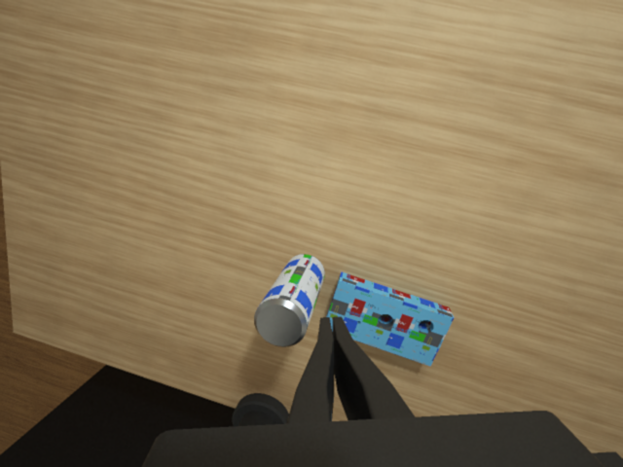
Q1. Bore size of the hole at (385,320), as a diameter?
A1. About 0.8 inches.

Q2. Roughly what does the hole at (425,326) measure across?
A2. About 0.7 inches.

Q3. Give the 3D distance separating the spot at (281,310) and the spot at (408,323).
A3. About 7.1 inches.

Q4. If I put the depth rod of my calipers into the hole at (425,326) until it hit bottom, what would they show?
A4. About 0.9 inches.

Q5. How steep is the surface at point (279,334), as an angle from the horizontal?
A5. About 0 degrees.

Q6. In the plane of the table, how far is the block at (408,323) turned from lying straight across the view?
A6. About 16 degrees.

